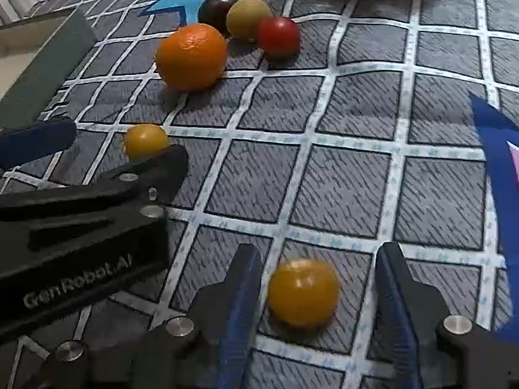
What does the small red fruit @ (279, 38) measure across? About 2.4 cm
